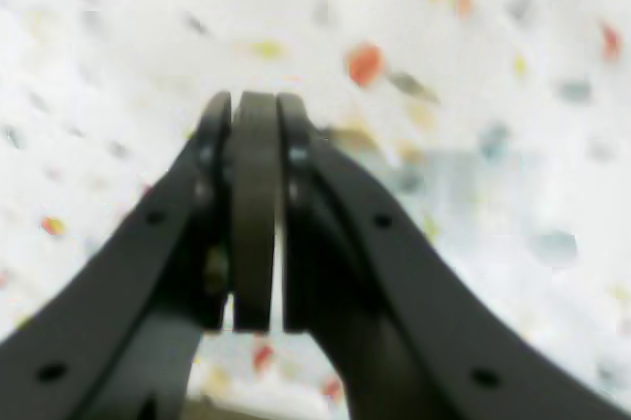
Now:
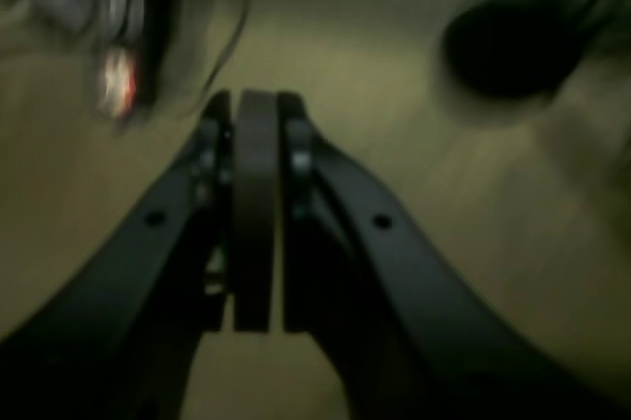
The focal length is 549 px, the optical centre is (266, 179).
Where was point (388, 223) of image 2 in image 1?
on the gripper
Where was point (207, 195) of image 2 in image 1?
on the gripper
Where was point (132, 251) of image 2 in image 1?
on the gripper
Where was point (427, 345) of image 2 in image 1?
on the gripper
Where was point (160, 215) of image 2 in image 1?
on the gripper
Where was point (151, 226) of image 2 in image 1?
on the gripper
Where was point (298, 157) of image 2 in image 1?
on the gripper
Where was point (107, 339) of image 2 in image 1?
on the gripper
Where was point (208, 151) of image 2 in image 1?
on the gripper
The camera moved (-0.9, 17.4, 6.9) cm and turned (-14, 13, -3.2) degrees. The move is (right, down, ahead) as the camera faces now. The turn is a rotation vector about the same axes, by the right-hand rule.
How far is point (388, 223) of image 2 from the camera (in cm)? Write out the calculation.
In image 1: it moves with the camera, so can't triangulate
Depth ≈ 8.3 cm
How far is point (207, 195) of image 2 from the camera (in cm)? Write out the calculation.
In image 1: it moves with the camera, so can't triangulate
Depth ≈ 9.0 cm
